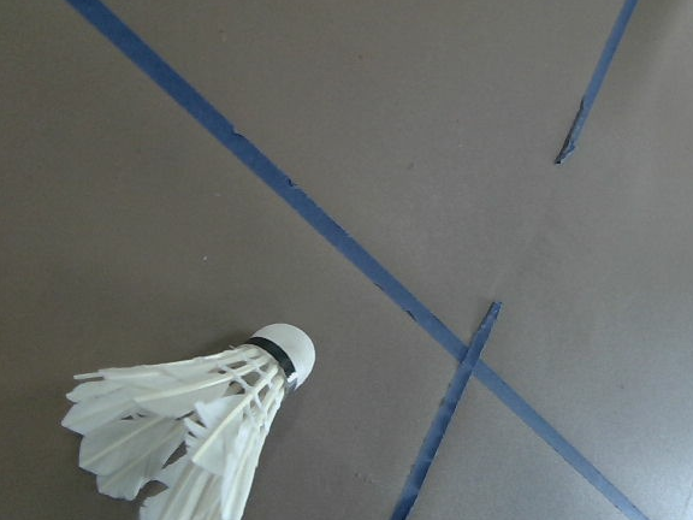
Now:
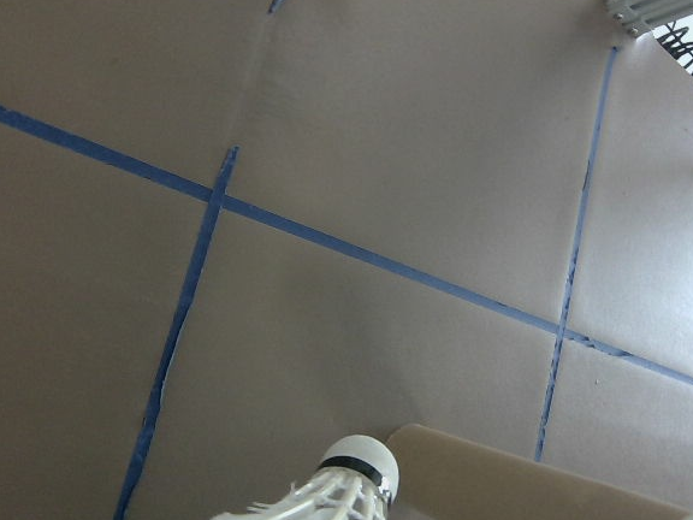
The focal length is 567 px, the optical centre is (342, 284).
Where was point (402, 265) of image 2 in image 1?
[623, 492]
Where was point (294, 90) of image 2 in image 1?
[562, 254]
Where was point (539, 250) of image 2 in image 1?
out of view
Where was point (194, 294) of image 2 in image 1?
[420, 481]
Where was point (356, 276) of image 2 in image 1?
[580, 496]
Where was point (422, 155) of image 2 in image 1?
[657, 362]
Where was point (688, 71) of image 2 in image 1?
out of view
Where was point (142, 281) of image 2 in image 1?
[372, 449]
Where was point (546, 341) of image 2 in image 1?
out of view
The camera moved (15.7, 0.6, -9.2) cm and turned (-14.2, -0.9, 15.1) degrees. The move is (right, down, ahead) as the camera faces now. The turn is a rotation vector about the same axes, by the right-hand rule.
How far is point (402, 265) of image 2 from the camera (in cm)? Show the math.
Match in image 1: (623, 492)
Lens distortion: small
With the camera's turn undone = (623, 492) rotated by (14.2, 0.9, -15.1) degrees = (647, 269)
Parallax in x = 647 − 402 = 245 px
Pixels from centre = 647 − 342 = 305 px
Depth = (focal length × move right − pixels from centre × move ahead) / parallax = (567 × 15.7 − 305 × (-9.2)) / 245 = (8901.9 − (-2806)) / 245 = 11707.9 / 245 = 47.8 cm
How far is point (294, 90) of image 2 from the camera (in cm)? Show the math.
Match in image 1: (562, 254)
Lens distortion: small
With the camera's turn undone = (562, 254) rotated by (14.2, 0.9, -15.1) degrees = (550, 46)
Parallax in x = 550 − 294 = 256 px
Pixels from centre = 550 − 342 = 208 px
Depth = (focal length × move right − pixels from centre × move ahead) / parallax = (567 × 15.7 − 208 × (-9.2)) / 256 = (8901.9 − (-1913.6)) / 256 = 10815.5 / 256 = 42.2 cm
